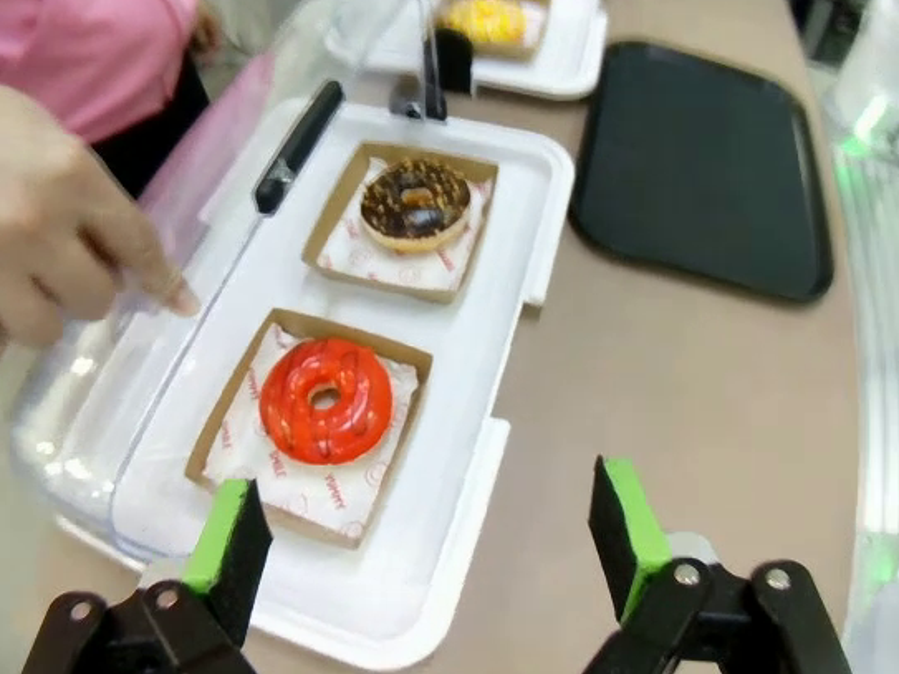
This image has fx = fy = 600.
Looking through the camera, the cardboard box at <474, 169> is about 52.4 centimeters away.
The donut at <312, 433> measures 9.1 centimeters across.
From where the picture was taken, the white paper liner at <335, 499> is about 39.6 centimeters away.
